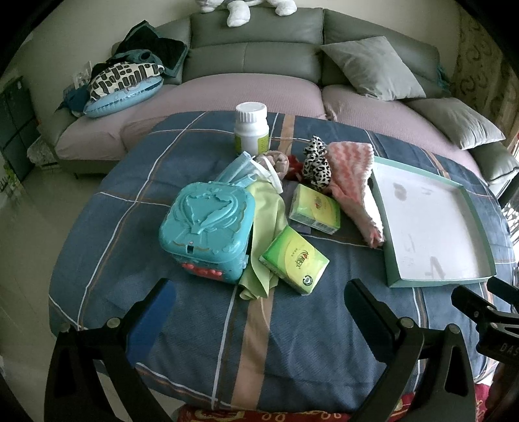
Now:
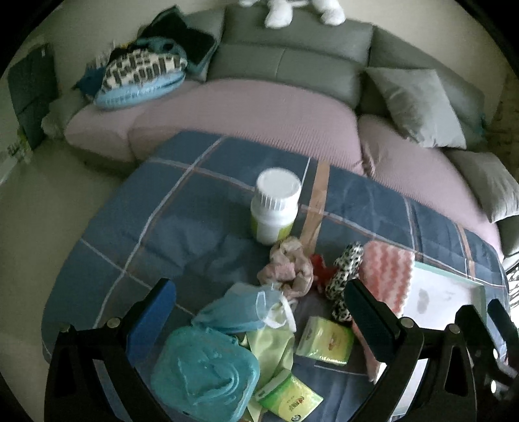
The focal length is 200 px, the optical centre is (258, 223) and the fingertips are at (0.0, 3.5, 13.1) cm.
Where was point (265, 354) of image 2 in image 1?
[260, 214]
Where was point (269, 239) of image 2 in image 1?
[251, 151]
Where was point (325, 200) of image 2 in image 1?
[293, 132]
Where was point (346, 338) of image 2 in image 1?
[330, 204]
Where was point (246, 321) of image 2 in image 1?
[240, 177]
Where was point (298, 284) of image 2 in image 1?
[278, 167]
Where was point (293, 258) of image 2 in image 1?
[271, 155]
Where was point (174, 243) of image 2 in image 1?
[176, 173]
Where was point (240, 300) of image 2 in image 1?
[233, 162]
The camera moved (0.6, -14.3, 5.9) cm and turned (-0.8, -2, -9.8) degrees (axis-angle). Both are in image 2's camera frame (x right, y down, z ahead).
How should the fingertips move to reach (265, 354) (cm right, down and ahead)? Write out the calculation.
Same point in image 1: (260, 214)
Lens distortion: too large to triangulate
Depth by eye ≈ 16.7 cm
Right of the camera ≈ 0.7 cm
Down from the camera ≈ 13.0 cm
Offset = (right, down, depth) − fingertips = (0.7, 13.0, 16.7) − (0.0, 3.5, 13.1) = (0.7, 9.5, 3.6) cm
Would closing now pinch that exact spot? no
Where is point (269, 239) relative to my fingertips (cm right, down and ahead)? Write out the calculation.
Same point in image 1: (251, 151)
Lens distortion: small
Without the rotation = (251, 151) rotated by (0.8, 2, 9.8) degrees = (271, 148)
Parallax in y = 148 − 239 = -91 px
Pixels from centre = 148 − 223 = -75 px
Depth = (focal length × move down − pixels from centre × move ahead) ÷ parallax = (200 × (-14.3) − (-75) × 5.9) ÷ (-91) = (-2860 − (-442.5)) ÷ (-91) = -2417.5 ÷ (-91) = 26.6 cm
Right of the camera = (x − centre x) × depth ÷ focal length = (269 − 258) × 26.6 ÷ 200 = 1.5 cm
Down from the camera = (y − centre y) × depth ÷ focal length = (239 − 223) × 26.6 ÷ 200 = 2.1 cm
Offset = (right, down, depth) − fingertips = (1.5, 2.1, 26.6) − (0.0, 3.5, 13.1) = (1.5, -1.4, 13.5) cm
Would closing now pinch that exact spot? no
